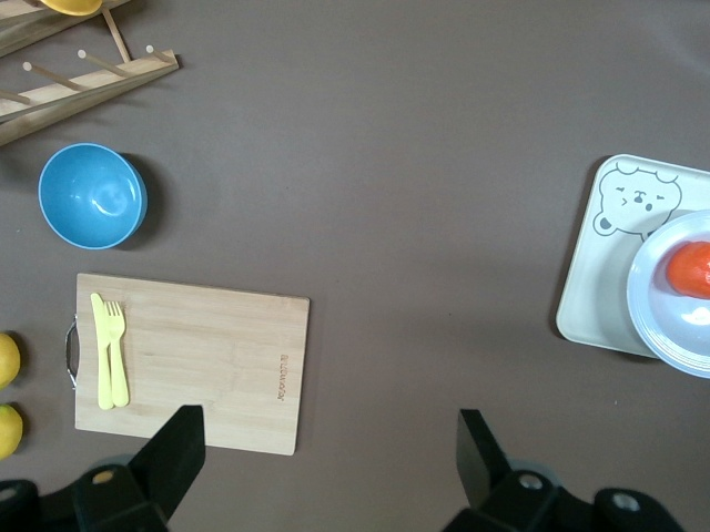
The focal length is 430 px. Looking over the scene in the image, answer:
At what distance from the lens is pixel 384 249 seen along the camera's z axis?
1.977ft

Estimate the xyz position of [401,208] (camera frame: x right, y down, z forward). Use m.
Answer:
(0.059, -0.085, 0.594)

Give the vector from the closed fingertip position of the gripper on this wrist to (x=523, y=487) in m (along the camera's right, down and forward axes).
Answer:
(0.050, -0.010, -0.062)

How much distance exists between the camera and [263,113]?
1.898ft

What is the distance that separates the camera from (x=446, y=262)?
1.982 ft

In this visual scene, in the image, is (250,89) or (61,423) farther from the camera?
(61,423)

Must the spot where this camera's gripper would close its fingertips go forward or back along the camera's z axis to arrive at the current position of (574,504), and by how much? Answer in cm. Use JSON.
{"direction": "back", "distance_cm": 6.0}

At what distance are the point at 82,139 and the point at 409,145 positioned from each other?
0.45 metres

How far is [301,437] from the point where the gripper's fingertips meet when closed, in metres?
0.52

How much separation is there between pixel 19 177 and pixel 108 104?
16.5 centimetres

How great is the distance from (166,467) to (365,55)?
1.848 feet

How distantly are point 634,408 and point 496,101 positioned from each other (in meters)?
0.49

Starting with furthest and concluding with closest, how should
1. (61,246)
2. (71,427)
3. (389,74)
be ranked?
(71,427), (61,246), (389,74)

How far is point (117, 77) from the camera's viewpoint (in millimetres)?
542

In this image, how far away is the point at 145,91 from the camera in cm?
57.7

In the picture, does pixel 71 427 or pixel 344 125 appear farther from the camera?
pixel 71 427

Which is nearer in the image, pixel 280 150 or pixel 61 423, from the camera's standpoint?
pixel 280 150

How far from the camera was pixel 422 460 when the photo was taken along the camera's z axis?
64.6 cm

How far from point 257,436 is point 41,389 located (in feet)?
1.10

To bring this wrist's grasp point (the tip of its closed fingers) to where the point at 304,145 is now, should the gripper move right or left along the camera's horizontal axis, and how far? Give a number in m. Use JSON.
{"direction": "left", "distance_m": 0.063}

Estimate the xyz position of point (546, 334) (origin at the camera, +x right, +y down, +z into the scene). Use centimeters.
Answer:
(27.0, 9.1, 61.6)

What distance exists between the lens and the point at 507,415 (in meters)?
0.63

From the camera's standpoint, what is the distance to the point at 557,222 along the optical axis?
23.39 inches

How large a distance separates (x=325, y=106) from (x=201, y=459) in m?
0.52

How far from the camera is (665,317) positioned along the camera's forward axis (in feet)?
1.98

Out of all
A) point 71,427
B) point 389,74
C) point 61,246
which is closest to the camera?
point 389,74

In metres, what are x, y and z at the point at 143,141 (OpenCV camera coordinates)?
(-0.295, -0.178, 0.586)
